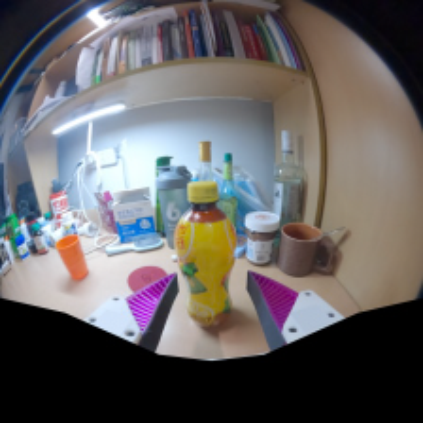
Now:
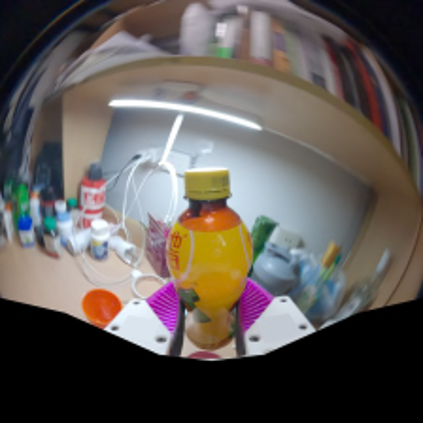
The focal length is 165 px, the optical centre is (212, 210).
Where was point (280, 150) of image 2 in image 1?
[172, 113]
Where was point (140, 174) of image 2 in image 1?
[88, 175]
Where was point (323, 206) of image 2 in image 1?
[227, 137]
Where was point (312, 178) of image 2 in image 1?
[206, 121]
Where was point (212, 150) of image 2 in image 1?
[126, 136]
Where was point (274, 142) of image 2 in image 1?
[166, 110]
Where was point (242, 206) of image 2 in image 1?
hidden
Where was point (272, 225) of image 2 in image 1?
[166, 158]
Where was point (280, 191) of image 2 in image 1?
[184, 141]
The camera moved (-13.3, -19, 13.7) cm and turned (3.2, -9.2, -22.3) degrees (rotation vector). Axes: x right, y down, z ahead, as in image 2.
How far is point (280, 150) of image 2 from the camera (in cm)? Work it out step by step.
Match in image 1: (172, 113)
Lens distortion: too large to triangulate
Depth by eye ≈ 48.1 cm
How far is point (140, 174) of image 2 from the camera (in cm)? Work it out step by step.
Match in image 1: (88, 175)
Lens distortion: too large to triangulate
Depth by eye ≈ 59.7 cm
